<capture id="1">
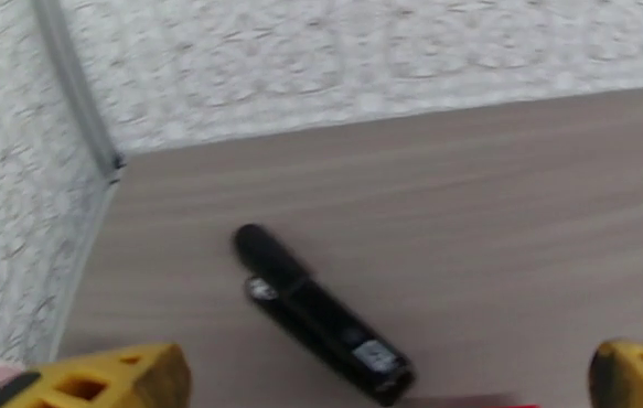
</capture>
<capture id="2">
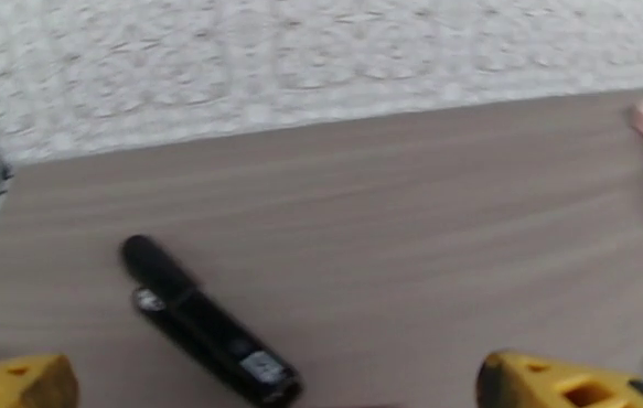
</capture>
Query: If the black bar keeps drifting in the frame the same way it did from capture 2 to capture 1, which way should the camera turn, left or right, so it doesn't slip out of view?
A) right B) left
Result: A
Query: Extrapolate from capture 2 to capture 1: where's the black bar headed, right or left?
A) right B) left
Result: A
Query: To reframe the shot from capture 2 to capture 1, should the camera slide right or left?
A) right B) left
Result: B
